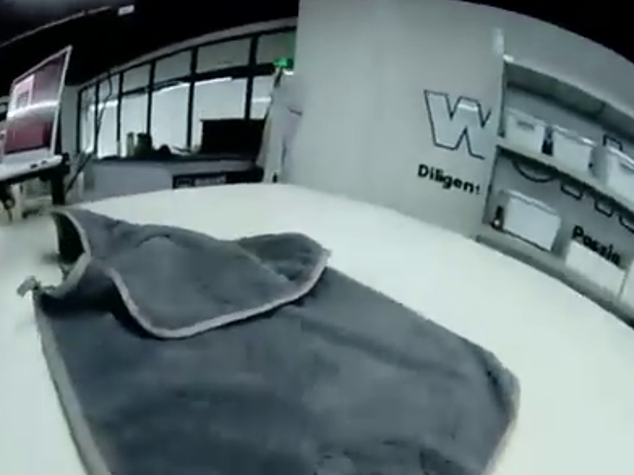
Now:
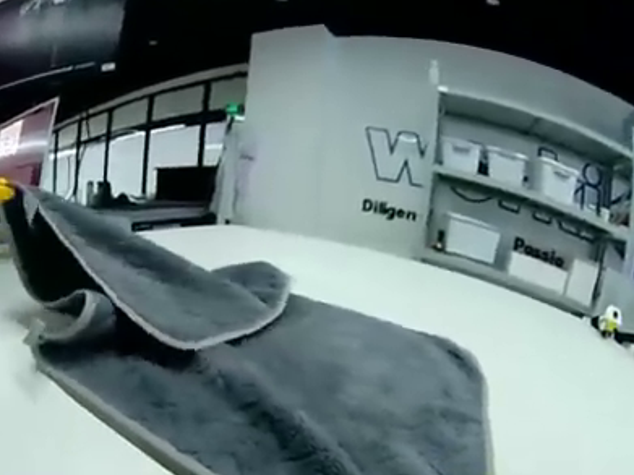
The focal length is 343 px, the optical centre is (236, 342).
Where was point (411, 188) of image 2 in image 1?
[470, 159]
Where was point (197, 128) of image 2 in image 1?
[243, 81]
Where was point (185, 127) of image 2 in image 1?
[231, 79]
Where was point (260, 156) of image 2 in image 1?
[309, 112]
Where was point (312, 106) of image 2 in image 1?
[366, 63]
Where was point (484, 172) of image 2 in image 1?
[547, 152]
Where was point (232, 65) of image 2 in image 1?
[280, 19]
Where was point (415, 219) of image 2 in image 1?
[473, 191]
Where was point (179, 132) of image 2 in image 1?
[225, 84]
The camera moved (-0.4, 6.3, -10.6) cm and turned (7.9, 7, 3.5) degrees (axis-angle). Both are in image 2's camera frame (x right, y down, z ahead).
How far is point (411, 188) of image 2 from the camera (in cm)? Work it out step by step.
In image 1: (470, 159)
Lens distortion: too large to triangulate
Depth by eye ≈ 226.2 cm
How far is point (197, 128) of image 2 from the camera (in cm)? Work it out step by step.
In image 1: (243, 81)
Lens distortion: too large to triangulate
Depth by eye ≈ 362.7 cm
